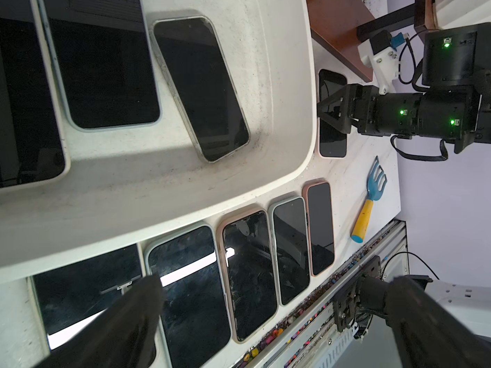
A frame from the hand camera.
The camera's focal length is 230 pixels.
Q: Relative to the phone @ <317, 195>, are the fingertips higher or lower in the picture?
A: lower
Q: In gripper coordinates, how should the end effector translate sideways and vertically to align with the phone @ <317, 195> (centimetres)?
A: 7.0cm right and 16.1cm down
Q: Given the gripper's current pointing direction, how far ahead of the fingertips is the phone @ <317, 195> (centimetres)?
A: 28.4cm
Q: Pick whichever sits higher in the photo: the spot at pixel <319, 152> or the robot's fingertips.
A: the spot at pixel <319, 152>
